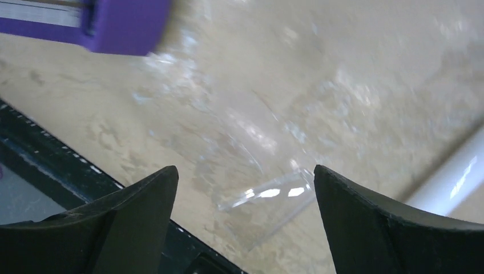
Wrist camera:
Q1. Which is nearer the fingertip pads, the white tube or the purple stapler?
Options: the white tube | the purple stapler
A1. the purple stapler

